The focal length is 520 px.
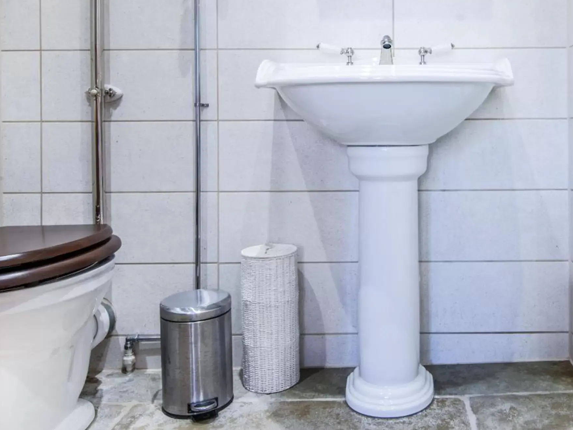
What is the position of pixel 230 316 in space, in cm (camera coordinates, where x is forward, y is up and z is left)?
(140, -26, 14)

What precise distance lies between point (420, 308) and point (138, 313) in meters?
0.83

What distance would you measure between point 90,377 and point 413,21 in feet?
4.58

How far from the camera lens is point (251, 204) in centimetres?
158

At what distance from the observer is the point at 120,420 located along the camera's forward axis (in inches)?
53.8

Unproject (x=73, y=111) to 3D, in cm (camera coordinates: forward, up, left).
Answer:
(159, 31, 62)

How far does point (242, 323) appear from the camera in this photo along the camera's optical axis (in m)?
1.56

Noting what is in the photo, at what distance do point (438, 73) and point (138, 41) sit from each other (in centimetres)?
93

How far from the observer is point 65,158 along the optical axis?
1.61m

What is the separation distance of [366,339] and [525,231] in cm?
60

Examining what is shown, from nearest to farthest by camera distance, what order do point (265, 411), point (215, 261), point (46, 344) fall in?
point (46, 344) → point (265, 411) → point (215, 261)

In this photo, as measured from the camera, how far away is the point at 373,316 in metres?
1.30

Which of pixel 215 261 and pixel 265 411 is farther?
pixel 215 261

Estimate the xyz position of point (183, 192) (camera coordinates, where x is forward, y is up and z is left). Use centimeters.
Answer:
(159, 7, 30)

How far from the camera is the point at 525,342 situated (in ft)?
5.04

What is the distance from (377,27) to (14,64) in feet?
3.50

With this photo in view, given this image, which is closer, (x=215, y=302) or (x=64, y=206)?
(x=215, y=302)

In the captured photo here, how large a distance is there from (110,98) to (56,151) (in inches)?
9.0

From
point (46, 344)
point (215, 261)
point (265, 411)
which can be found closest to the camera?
point (46, 344)

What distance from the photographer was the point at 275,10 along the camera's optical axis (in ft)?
4.95

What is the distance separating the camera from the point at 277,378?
146 centimetres

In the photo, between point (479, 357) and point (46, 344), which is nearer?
point (46, 344)

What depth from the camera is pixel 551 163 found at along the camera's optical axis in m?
1.47
